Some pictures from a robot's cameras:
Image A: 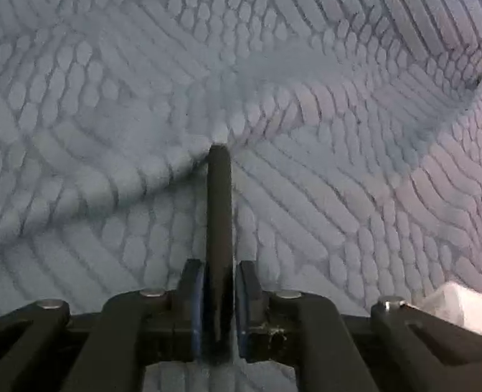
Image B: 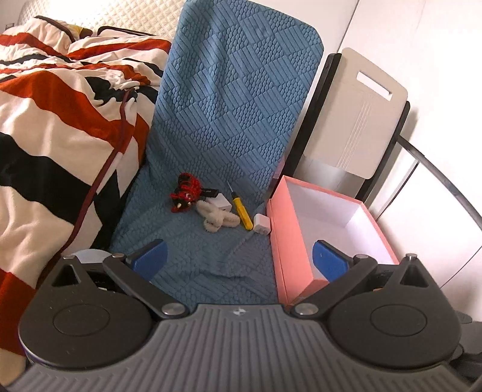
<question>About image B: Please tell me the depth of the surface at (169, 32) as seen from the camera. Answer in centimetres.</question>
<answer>approx. 116.1 cm</answer>
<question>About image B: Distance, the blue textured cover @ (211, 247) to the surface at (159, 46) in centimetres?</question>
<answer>approx. 97.4 cm</answer>
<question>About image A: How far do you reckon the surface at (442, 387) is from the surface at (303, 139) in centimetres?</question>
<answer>approx. 18.9 cm</answer>
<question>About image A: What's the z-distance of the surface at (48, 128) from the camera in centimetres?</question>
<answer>approx. 18.9 cm</answer>
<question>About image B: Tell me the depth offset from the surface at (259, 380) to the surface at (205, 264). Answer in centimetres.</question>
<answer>approx. 41.1 cm</answer>
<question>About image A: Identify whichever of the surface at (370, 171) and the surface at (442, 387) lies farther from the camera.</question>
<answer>the surface at (370, 171)</answer>
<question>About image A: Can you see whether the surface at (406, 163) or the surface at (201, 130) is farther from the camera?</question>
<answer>the surface at (406, 163)</answer>
